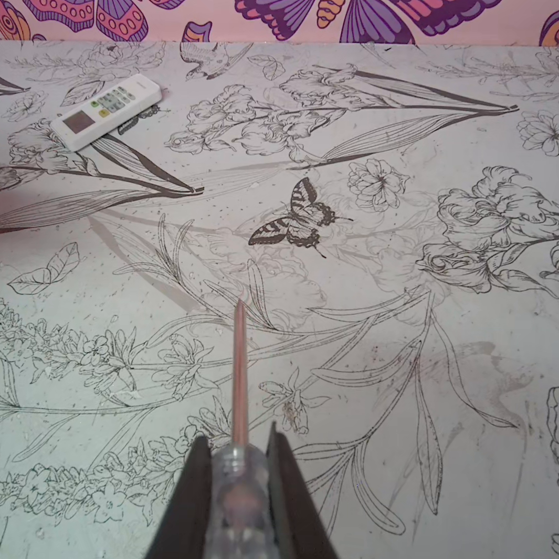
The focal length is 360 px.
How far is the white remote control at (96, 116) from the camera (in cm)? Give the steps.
Actual size ≈ 12.8 cm
Edge pixels: (61, 139), (153, 82)
Size in pixels = sqrt((153 - 61)^2 + (139 - 82)^2) = 108 px
Distance from the camera = focal length * actual size / size in pixels = 360 * 12.8 / 108 = 42.7 cm
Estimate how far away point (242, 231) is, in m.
0.320
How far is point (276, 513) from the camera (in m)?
0.066
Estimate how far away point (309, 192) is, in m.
0.337
